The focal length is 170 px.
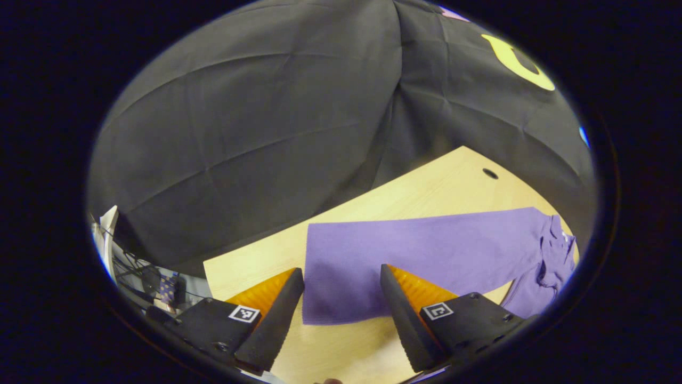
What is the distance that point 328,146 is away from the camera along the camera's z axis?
680mm

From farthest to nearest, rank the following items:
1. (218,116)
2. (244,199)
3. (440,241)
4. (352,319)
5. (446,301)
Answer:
1. (244,199)
2. (218,116)
3. (440,241)
4. (352,319)
5. (446,301)

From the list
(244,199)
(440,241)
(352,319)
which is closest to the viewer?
(352,319)

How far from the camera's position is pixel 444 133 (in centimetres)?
63.8

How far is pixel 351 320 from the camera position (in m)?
0.117

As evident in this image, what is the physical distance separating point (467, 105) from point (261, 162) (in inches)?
34.19

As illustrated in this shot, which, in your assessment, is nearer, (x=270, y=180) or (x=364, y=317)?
(x=364, y=317)

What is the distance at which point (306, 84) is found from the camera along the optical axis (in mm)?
450

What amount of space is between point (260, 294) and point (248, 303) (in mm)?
15

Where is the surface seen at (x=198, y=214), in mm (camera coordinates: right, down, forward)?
(-580, 87, 510)

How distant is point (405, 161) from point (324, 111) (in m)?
0.567

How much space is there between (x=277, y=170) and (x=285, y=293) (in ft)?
1.940

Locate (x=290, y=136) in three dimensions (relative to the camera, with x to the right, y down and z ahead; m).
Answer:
(-0.183, -0.240, 0.559)

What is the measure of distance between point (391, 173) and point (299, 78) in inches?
32.21

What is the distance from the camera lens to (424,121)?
27.05 inches

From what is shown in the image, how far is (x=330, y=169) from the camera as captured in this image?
766mm

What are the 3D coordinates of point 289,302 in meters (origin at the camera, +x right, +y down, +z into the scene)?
(-0.036, 0.085, 0.094)

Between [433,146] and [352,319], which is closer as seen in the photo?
[352,319]

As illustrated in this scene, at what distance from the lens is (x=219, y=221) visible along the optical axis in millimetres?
585

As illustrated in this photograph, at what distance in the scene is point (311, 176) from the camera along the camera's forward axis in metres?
0.731

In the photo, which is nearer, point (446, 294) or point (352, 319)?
point (446, 294)

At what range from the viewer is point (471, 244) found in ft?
0.560

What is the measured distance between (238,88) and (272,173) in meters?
0.383
